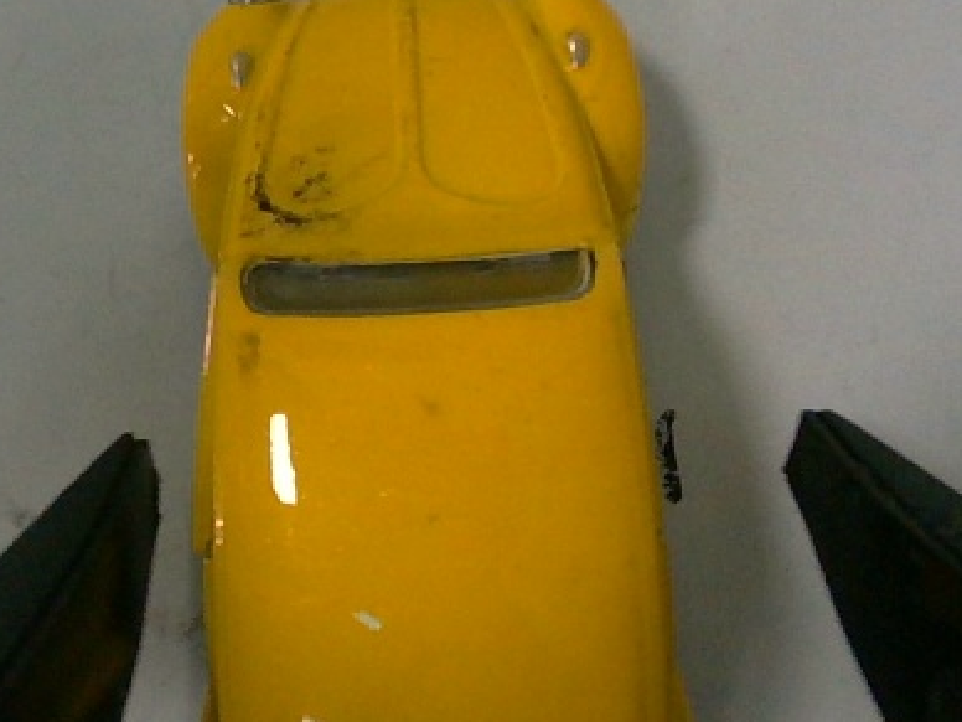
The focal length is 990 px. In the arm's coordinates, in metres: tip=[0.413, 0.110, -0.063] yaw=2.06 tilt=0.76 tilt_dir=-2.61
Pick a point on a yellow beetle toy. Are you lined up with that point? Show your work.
Yellow beetle toy: at (422, 336)
Spot straight below the gripper: (427, 444)
Gap right in the picture ≈ -0.001 m
Gap up in the picture ≈ 0.009 m
Picture right, in the arm's axes = (cos(yaw), sin(yaw)) = (cos(2.06), sin(2.06)) = (-0.470, 0.883)
Picture up, in the arm's axes = (-sin(yaw), cos(yaw)) = (-0.883, -0.470)
Move = gap right × picture right + gap up × picture up = -0.001 × (-0.470, 0.883) + 0.009 × (-0.883, -0.470) = (-0.007, -0.005) m
New position = tip + move = (0.413, 0.110) + (-0.007, -0.005) = (0.406, 0.105) m
Length of the move = √((-0.007)² + (-0.005)²) = 0.009 m
Lined up (within 0.02 m)? 0.009 < 0.02, so yes
